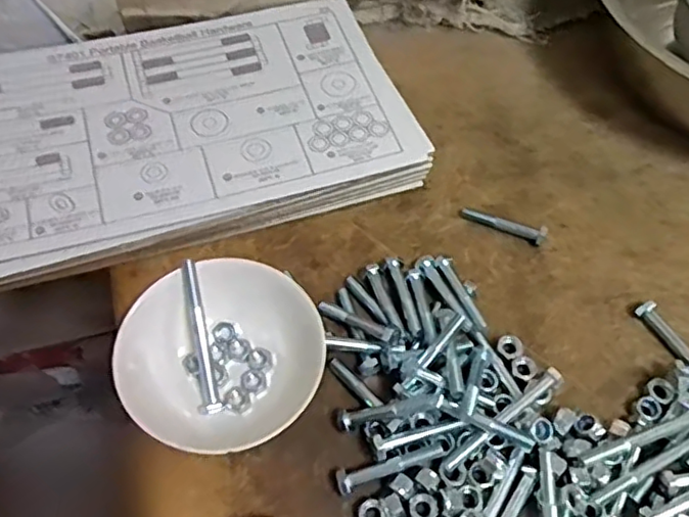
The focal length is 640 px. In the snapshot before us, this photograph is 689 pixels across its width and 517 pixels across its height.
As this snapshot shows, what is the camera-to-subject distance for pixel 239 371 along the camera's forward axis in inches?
18.03

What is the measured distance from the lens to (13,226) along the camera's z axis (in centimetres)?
47.5

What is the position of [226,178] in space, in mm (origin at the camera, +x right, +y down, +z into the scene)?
(-95, -65, 516)

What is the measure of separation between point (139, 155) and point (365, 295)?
8.67 inches

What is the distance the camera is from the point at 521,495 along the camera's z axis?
41.7cm

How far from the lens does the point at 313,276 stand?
1.677 ft

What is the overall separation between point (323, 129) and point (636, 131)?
11.89 inches

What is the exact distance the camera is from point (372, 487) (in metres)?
0.42

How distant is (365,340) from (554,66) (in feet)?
1.23

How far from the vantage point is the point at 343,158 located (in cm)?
53.7

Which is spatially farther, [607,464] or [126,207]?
[126,207]

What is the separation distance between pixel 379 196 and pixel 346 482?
24.5cm

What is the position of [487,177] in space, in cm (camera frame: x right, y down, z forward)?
(12.9, -7.4, 57.9)

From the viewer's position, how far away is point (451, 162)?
0.59 m

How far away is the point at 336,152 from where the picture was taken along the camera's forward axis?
0.54m

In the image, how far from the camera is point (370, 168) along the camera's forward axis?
0.53m

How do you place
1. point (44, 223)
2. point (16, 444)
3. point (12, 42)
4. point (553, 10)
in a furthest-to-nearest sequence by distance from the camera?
point (16, 444), point (553, 10), point (12, 42), point (44, 223)

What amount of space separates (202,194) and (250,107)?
105 millimetres

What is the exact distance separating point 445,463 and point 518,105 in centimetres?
36.3

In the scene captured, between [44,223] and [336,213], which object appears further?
[336,213]

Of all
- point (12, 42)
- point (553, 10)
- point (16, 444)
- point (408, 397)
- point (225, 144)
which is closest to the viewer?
point (408, 397)

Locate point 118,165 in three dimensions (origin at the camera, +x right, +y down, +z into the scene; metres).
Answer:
(-0.183, -0.076, 0.518)

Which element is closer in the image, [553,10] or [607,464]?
[607,464]
